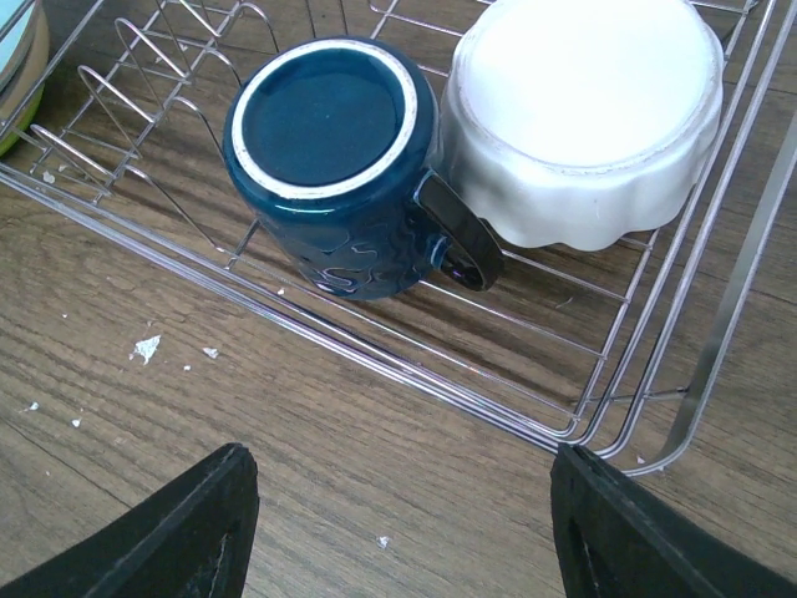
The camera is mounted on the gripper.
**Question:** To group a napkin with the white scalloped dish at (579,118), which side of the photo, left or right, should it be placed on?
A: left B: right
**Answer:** B

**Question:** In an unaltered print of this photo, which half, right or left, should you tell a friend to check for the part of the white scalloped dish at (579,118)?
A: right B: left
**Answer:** A

